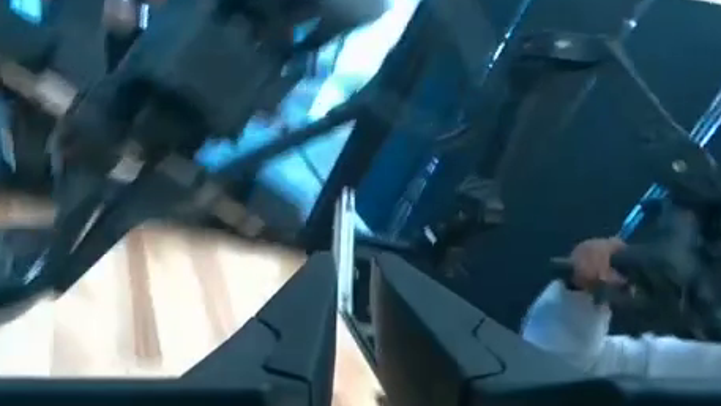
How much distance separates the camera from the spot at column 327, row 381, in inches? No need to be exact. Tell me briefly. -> The spot at column 327, row 381 sits 3 inches from the camera.
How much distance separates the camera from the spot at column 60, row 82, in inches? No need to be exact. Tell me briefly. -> The spot at column 60, row 82 sits 9 inches from the camera.
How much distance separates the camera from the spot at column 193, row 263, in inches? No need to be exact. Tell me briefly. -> The spot at column 193, row 263 sits 20 inches from the camera.
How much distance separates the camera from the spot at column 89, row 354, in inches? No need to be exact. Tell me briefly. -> The spot at column 89, row 354 sits 14 inches from the camera.
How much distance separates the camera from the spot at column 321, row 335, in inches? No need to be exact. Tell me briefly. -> The spot at column 321, row 335 sits 3 inches from the camera.
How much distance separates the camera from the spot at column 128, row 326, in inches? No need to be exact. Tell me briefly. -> The spot at column 128, row 326 sits 16 inches from the camera.
